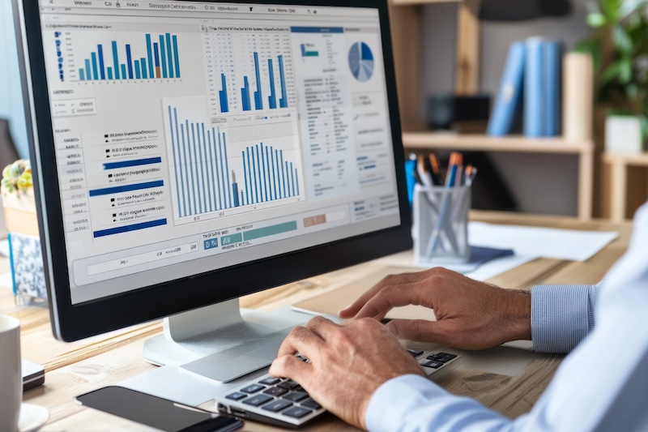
Need to know the nearer one: the monitor stand or the smartphone at x=157, y=412. Reply in plain English. -> Out of the monitor stand and the smartphone at x=157, y=412, closest to the camera is the smartphone.
Need to know the nearer one: the pen at x=445, y=204 or the keyboard at x=295, y=397. Reply in plain English. -> Out of the pen at x=445, y=204 and the keyboard at x=295, y=397, closest to the camera is the keyboard.
Need to know the nearer one: the spot at x=212, y=261 or the spot at x=438, y=245. Reply in plain English. -> Out of the spot at x=212, y=261 and the spot at x=438, y=245, closest to the camera is the spot at x=212, y=261.
